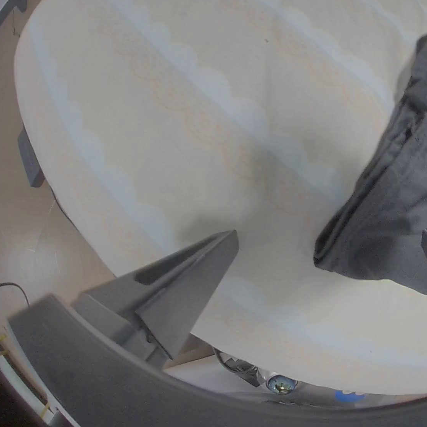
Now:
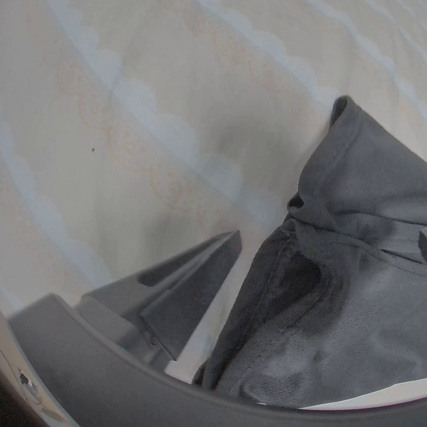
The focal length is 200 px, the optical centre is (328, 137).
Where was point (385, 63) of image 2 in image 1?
out of view
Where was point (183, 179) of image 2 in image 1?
[332, 64]
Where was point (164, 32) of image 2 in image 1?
out of view
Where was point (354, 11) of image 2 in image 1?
out of view
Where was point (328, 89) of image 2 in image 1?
[410, 33]
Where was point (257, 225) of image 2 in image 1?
[379, 101]
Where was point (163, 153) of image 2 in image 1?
[318, 48]
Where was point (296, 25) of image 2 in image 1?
out of view
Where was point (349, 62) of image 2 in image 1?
[420, 20]
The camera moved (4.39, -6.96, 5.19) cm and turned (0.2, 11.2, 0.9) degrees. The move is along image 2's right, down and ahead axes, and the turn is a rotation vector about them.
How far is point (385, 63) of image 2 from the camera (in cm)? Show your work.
Same point in image 1: out of view, so can't triangulate
Depth by eye ≈ 17.9 cm
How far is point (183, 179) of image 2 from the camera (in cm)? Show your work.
Same point in image 1: (332, 64)
Lens distortion: too large to triangulate
Depth by eye ≈ 8.1 cm
